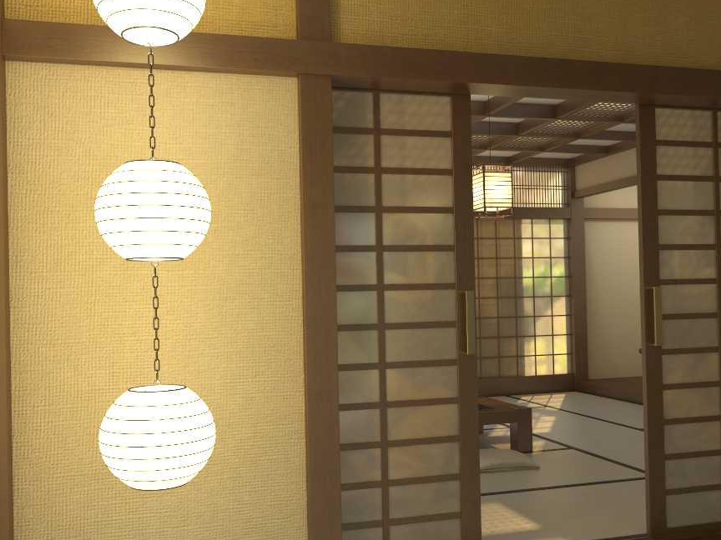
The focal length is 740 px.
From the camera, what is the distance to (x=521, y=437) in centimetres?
588

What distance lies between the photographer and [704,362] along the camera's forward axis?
391 centimetres

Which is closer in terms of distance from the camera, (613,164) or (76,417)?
(76,417)

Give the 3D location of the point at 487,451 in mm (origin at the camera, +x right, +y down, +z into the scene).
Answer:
(958, 1368, 5567)

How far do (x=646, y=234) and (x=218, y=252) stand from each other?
219 cm

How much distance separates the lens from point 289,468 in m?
3.12

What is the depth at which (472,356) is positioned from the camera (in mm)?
3522

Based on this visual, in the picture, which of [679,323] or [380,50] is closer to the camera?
[380,50]

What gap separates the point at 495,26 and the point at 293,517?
240 centimetres

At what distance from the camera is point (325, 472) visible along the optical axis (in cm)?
312

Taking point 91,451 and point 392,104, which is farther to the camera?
point 392,104

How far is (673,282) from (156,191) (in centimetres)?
281

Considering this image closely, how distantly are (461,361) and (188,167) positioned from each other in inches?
60.5

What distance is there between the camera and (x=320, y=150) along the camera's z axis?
10.4 feet

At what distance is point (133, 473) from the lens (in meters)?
2.18

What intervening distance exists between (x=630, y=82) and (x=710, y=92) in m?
0.46

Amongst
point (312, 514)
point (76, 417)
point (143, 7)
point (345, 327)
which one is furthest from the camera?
point (345, 327)

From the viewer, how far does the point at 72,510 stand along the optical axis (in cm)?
287

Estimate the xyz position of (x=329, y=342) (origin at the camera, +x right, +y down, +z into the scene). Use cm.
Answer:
(-13, 31, 315)

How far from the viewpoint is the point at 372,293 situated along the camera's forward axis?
3400mm

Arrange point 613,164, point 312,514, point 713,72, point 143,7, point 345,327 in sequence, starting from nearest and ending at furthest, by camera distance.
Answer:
point 143,7
point 312,514
point 345,327
point 713,72
point 613,164

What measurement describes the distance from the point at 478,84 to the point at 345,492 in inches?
76.8

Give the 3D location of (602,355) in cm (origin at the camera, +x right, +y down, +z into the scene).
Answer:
(316, 112, 974)
